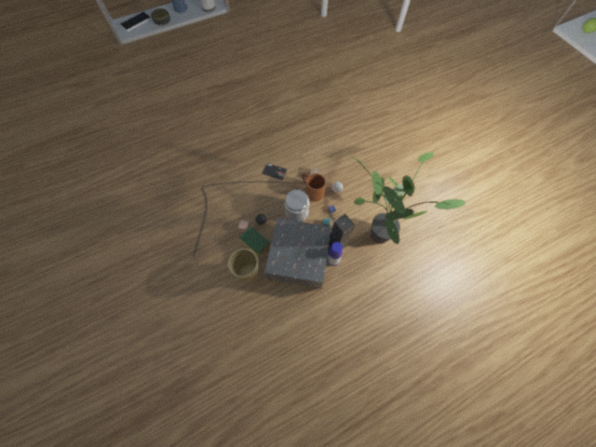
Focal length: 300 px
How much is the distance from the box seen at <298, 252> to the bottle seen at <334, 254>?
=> around 11.2 cm
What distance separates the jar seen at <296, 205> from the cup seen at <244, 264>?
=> around 25.9 cm
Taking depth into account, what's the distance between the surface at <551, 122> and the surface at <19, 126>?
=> around 219.1 cm
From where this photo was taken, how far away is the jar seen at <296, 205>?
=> around 98.6 cm
